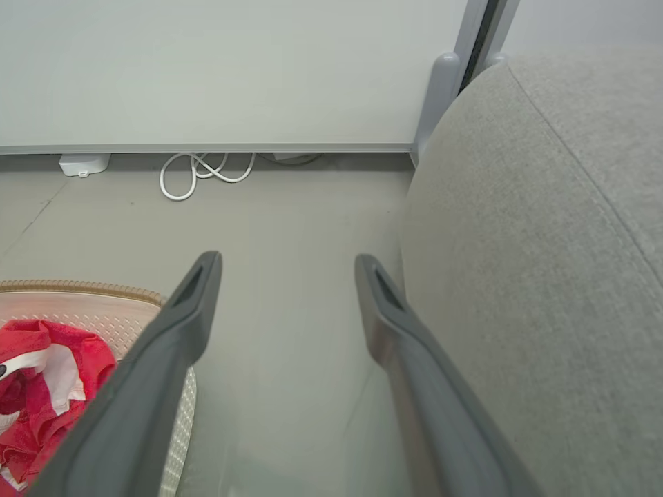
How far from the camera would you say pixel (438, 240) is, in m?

0.300

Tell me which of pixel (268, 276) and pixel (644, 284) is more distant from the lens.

pixel (268, 276)

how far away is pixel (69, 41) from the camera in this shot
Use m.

0.475

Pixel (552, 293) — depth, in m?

0.171

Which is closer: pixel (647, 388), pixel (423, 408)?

pixel (423, 408)

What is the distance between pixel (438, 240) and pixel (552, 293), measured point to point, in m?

0.132

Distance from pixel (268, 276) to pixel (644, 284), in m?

0.457

